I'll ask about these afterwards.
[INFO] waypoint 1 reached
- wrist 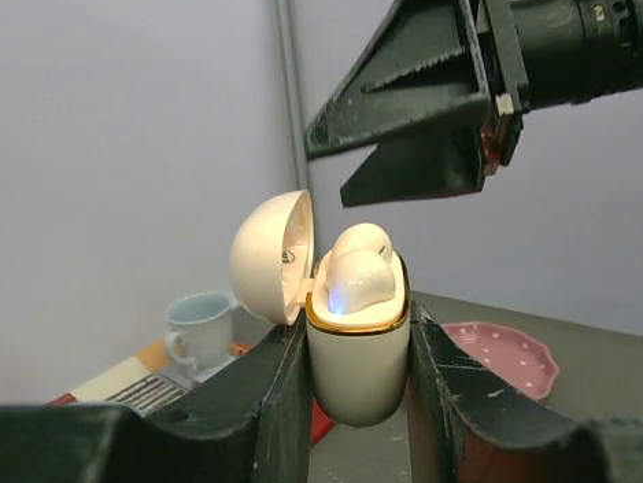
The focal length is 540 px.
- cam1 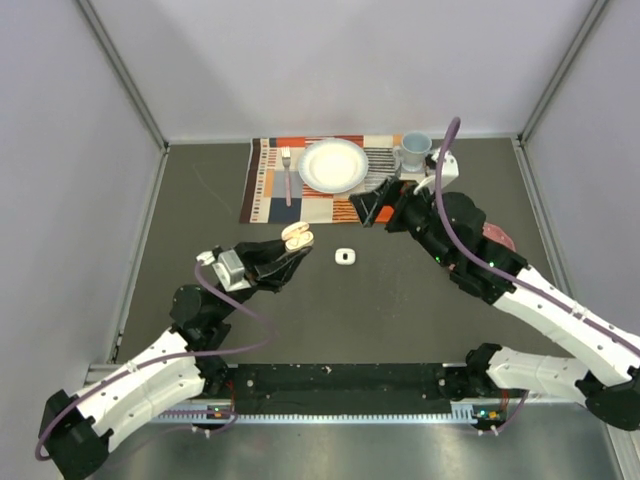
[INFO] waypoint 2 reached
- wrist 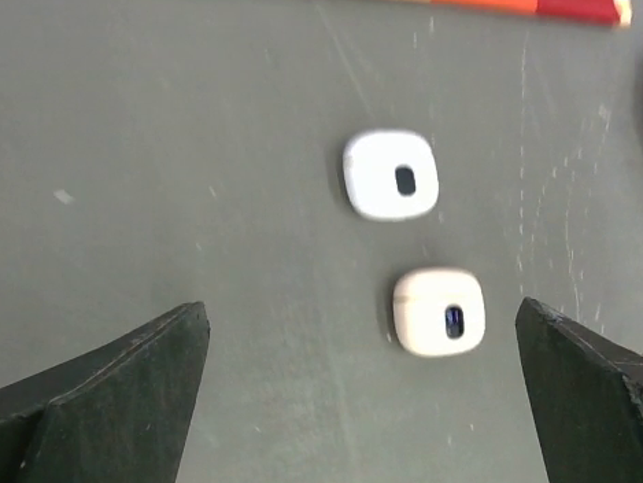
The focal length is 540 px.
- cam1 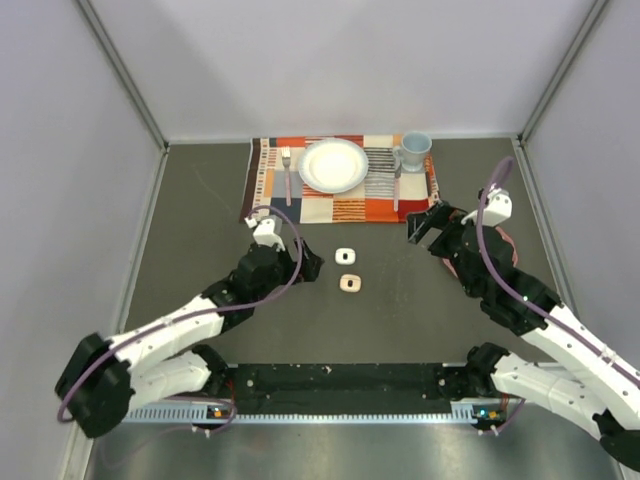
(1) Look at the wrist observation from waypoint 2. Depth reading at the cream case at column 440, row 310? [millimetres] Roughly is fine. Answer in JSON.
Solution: {"answer_mm": 273}
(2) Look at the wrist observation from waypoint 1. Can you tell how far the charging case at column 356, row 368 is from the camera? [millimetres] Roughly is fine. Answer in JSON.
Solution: {"answer_mm": 108}
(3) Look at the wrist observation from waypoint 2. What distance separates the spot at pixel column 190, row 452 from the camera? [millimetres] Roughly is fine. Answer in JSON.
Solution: {"answer_mm": 235}
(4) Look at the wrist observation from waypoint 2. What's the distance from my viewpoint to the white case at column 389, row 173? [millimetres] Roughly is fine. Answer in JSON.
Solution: {"answer_mm": 275}
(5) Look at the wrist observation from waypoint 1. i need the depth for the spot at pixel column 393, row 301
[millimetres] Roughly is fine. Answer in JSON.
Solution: {"answer_mm": 114}
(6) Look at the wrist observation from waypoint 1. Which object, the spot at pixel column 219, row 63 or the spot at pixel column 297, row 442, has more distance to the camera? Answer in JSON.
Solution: {"answer": "spot at pixel column 219, row 63"}
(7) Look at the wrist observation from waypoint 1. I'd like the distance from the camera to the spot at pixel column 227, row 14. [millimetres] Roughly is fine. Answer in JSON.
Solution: {"answer_mm": 856}
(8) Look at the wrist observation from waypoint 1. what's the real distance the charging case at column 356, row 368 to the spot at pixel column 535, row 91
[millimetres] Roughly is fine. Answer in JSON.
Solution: {"answer_mm": 202}
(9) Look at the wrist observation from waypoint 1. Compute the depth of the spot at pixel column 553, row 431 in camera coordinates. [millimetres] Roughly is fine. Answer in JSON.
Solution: {"answer_mm": 64}
